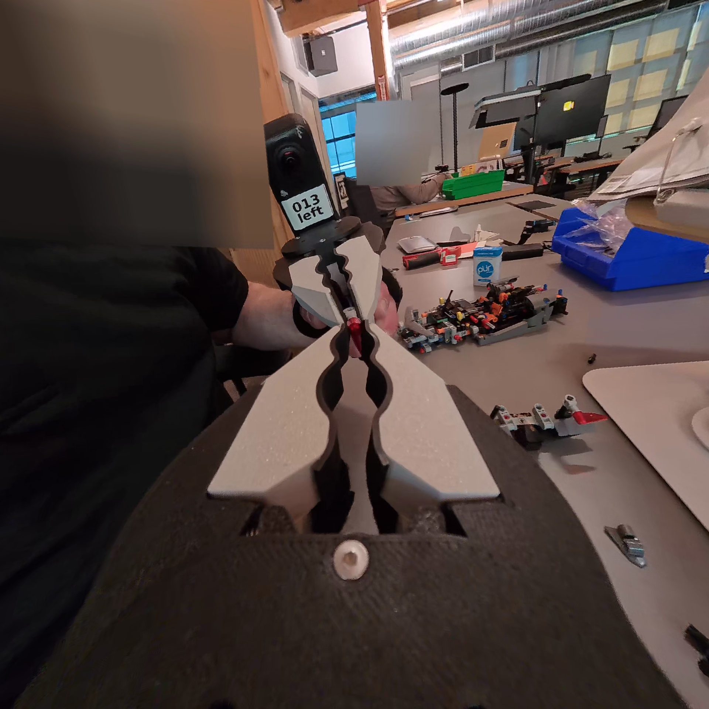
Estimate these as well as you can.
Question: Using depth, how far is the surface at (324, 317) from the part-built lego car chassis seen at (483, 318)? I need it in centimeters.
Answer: 33.7 cm

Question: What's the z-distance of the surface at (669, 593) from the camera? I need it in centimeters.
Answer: 16.9 cm

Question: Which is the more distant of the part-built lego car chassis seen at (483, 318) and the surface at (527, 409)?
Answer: the part-built lego car chassis seen at (483, 318)

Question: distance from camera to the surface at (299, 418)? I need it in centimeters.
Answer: 8.1 cm

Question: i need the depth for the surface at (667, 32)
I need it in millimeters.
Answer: 4876 mm

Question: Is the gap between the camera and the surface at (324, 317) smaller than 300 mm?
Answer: yes

